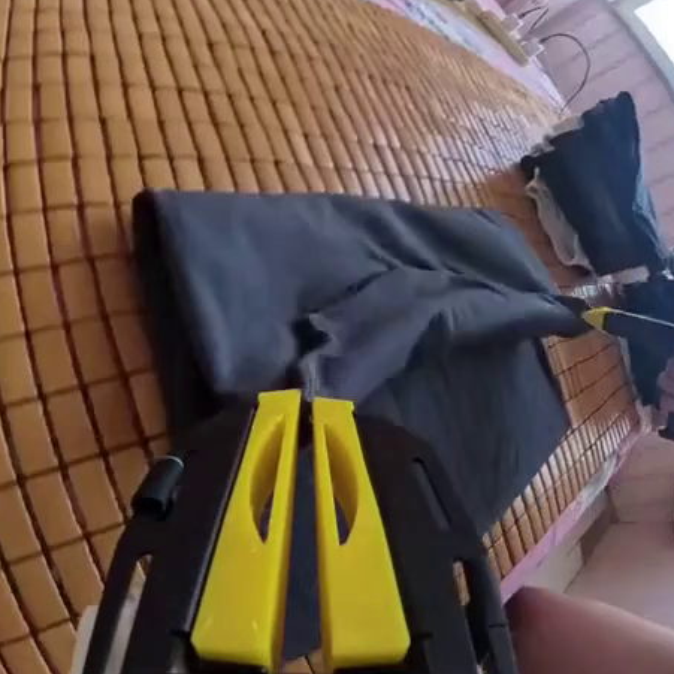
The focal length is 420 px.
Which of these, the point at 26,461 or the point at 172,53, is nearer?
the point at 26,461

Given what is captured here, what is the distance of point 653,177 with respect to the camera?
5.612 feet

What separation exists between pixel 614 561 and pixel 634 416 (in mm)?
1445

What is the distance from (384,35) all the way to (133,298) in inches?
29.75

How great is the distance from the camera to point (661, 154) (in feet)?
5.462

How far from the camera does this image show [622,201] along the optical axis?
0.712 metres

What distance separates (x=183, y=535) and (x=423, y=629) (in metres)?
0.048

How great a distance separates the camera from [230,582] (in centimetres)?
6.4

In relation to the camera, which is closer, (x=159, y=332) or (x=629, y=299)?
(x=159, y=332)

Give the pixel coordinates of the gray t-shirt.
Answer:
[369, 319]

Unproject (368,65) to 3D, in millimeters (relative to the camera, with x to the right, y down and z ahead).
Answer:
(56, -456, 631)

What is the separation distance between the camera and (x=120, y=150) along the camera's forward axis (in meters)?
0.316

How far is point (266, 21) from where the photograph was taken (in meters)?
0.514

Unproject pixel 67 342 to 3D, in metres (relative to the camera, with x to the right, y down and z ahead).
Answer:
(-0.181, 0.000, 0.249)

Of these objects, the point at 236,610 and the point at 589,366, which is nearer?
the point at 236,610

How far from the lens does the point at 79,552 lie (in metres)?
0.210

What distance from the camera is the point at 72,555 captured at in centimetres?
20.6

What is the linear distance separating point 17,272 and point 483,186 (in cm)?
71.5
